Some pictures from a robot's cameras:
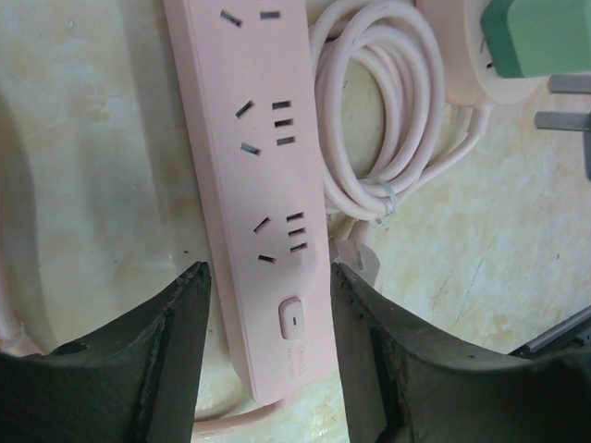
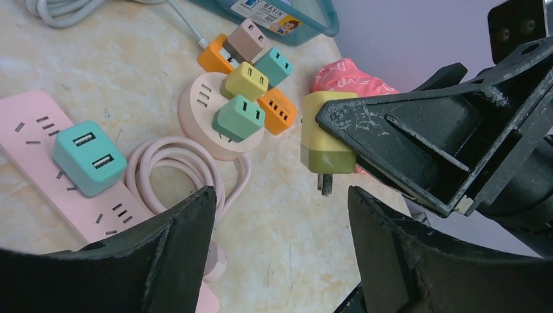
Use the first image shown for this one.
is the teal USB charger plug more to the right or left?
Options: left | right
right
